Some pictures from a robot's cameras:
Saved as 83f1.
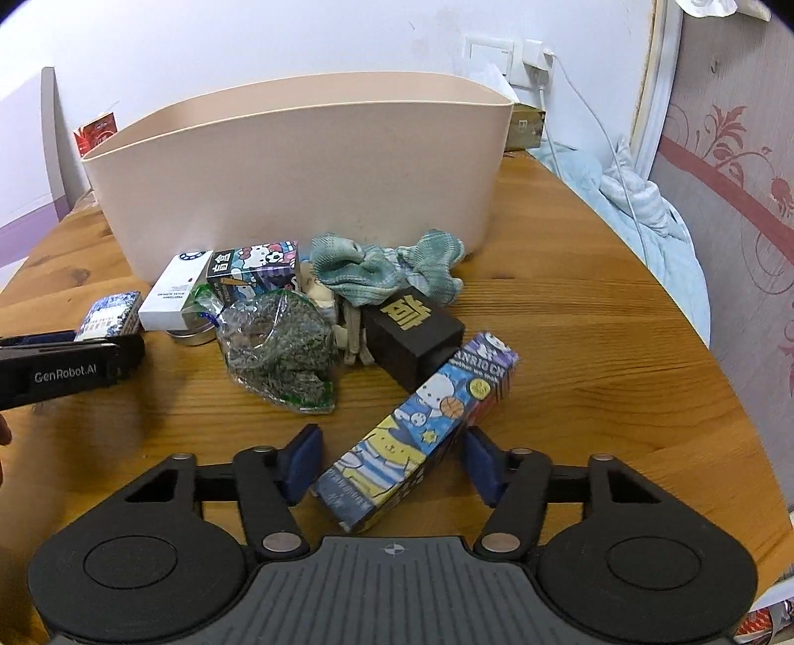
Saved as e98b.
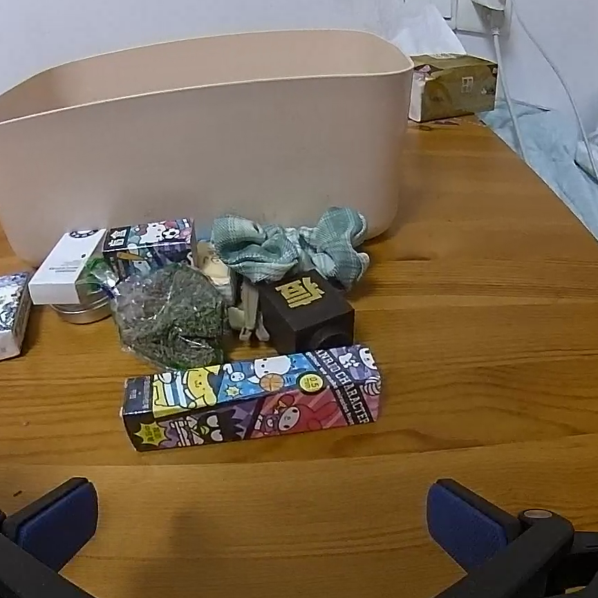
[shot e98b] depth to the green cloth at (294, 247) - 26 cm.
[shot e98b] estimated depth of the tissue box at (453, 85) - 49 cm.
